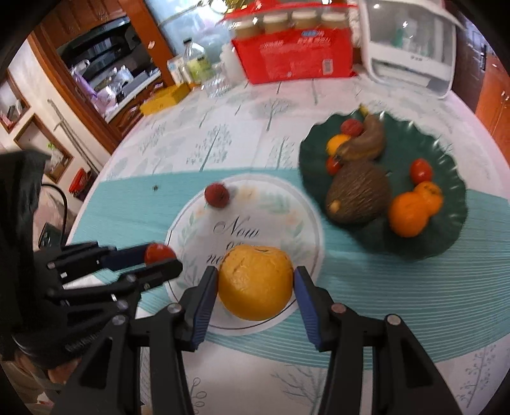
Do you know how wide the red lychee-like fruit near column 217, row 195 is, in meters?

0.032 meters

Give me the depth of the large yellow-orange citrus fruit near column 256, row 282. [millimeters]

109 millimeters

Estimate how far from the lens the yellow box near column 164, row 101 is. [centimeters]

51.7 centimeters

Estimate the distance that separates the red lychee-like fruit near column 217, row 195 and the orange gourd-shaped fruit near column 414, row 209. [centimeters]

22.2 centimeters

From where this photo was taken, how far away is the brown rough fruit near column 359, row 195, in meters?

0.150 meters

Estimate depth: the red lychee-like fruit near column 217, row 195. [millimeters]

235 millimeters

